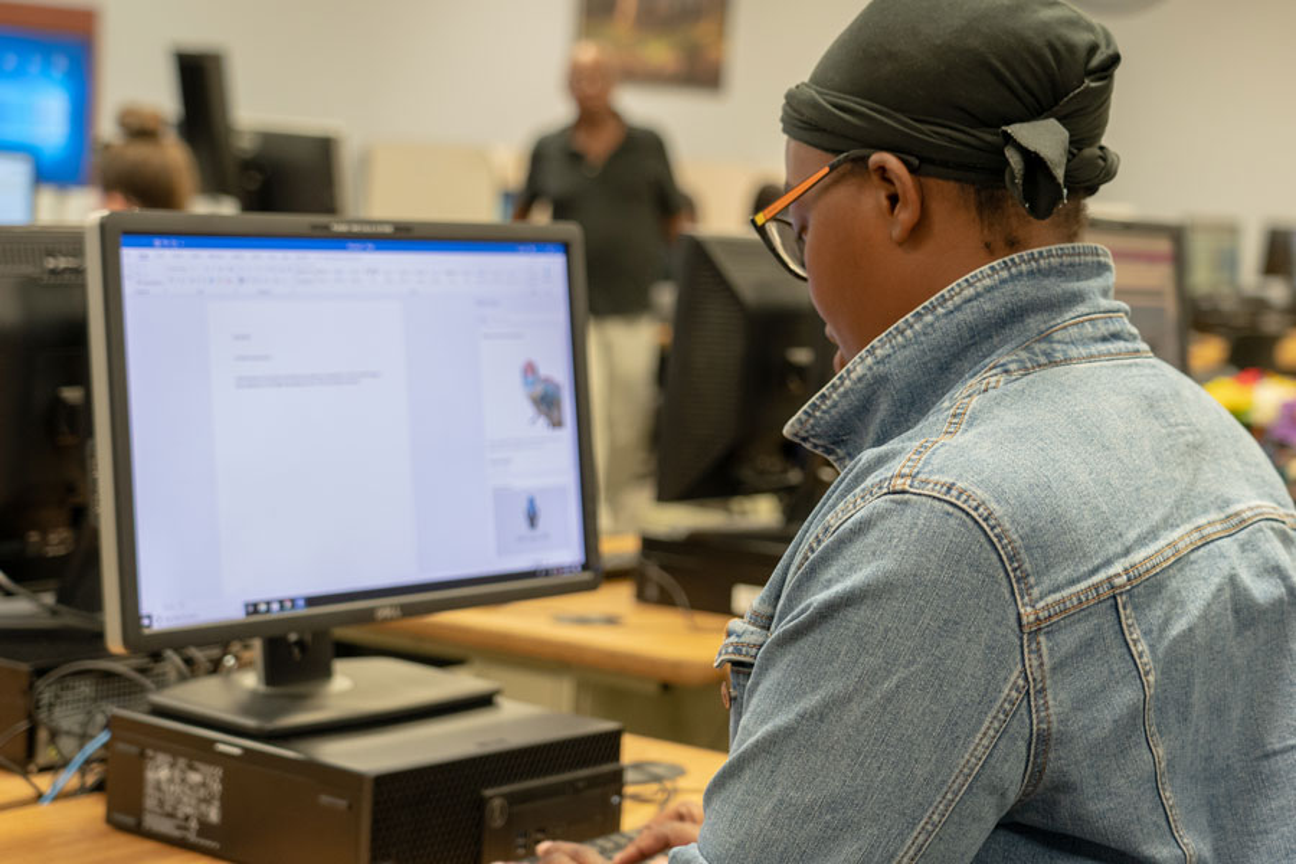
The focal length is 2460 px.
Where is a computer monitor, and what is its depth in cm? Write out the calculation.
Pixel: (333, 441)
Endpoints: (104, 558), (583, 311)
Size in pixels = √((583 - 104)² + (558 - 311)²) = 539 px
Physical size ≈ 48.9 cm
Depth = focal length · physical size / size in pixels = 2460 · 48.9 / 539 = 223.2 cm
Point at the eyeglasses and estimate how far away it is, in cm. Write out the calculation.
Pixel: (784, 226)
Endpoints: (769, 246), (880, 150)
Size in pixels = √((880 - 769)² + (246 - 150)²) = 147 px
Physical size ≈ 11.9 cm
Depth = focal length · physical size / size in pixels = 2460 · 11.9 / 147 = 199.1 cm
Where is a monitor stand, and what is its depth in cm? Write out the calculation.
Pixel: (318, 691)
Endpoints: (149, 697), (497, 686)
Size in pixels = √((497 - 149)² + (697 - 686)²) = 348 px
Physical size ≈ 31.9 cm
Depth = focal length · physical size / size in pixels = 2460 · 31.9 / 348 = 225.5 cm
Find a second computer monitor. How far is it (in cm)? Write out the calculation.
Pixel: (736, 373)
Endpoints: (727, 494), (748, 238)
Size in pixels = √((748 - 727)² + (494 - 238)²) = 257 px
Physical size ≈ 32.4 cm
Depth = focal length · physical size / size in pixels = 2460 · 32.4 / 257 = 310.1 cm
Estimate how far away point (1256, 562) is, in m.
1.843
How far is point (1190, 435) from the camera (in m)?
1.864
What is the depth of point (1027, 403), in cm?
178.3
